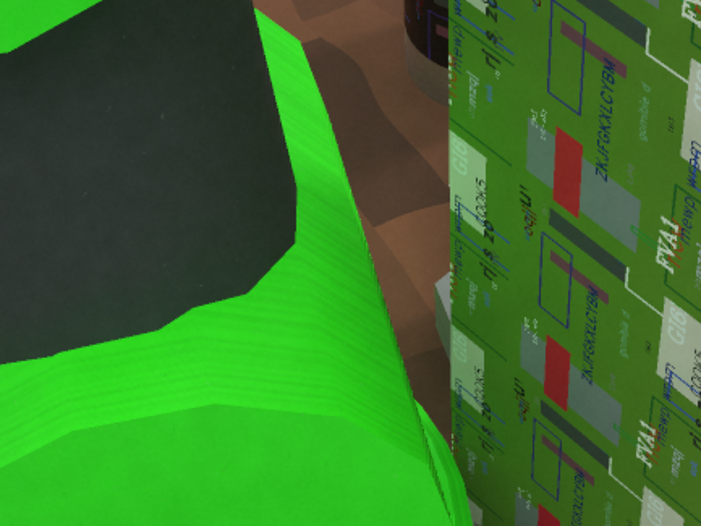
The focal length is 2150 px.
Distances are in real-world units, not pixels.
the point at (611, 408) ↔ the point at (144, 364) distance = 110 millimeters.
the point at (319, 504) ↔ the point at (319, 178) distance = 70 millimeters.
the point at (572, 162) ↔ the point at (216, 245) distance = 70 millimeters.
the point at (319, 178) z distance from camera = 419 millimeters.
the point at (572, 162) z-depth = 390 millimeters.
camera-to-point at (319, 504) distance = 382 millimeters.
